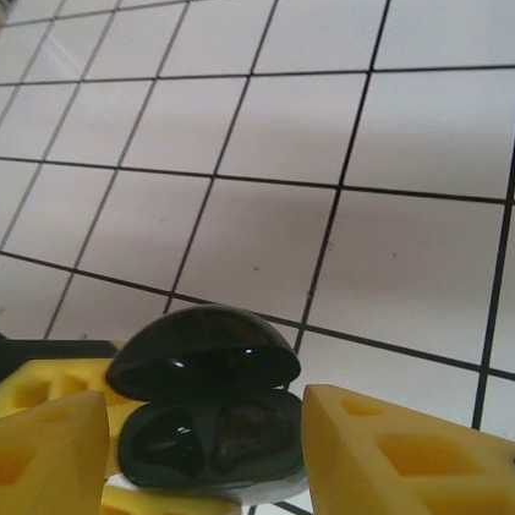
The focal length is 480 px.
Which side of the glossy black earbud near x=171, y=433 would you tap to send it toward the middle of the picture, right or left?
left

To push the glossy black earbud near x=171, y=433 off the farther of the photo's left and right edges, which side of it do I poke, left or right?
left

